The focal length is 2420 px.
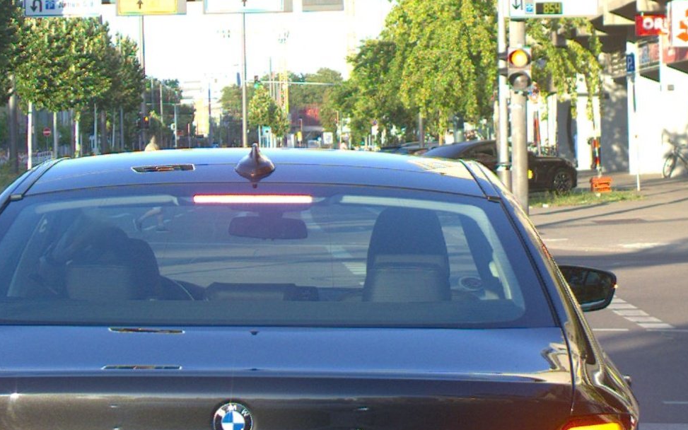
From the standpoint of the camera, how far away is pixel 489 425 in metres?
4.59

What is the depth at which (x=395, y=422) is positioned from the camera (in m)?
4.60

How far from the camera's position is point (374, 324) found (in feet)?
17.0

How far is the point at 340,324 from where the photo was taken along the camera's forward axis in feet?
16.8

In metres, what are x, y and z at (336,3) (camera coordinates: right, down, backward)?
(-0.24, -6.49, -74.90)

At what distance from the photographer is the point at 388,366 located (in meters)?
4.69

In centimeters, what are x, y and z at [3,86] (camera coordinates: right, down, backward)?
(-1016, -380, -7191)

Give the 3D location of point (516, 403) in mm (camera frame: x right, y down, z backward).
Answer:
(330, 359, -4682)

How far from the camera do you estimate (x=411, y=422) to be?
4.54 m

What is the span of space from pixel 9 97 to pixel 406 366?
68035 mm

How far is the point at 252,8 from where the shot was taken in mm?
74901

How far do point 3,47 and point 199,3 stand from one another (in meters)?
15.3

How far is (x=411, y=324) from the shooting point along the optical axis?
5.17 meters

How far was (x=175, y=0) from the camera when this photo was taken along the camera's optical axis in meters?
74.9

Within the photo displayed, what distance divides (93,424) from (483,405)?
73 centimetres
